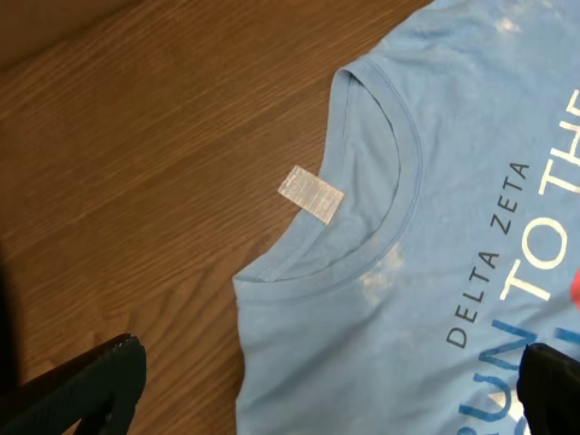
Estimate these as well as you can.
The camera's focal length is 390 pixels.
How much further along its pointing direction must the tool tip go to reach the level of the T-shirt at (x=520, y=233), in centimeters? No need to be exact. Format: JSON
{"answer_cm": 19}
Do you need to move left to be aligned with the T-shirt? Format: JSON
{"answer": false}
